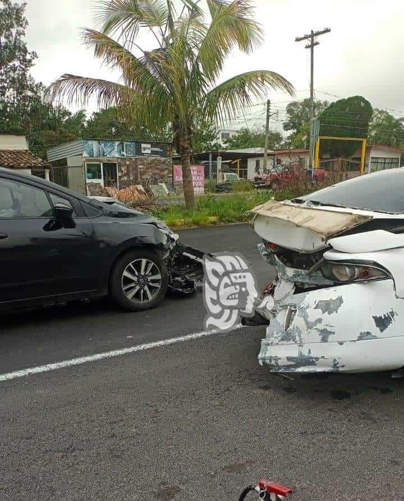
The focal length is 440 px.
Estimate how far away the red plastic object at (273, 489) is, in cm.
176.8
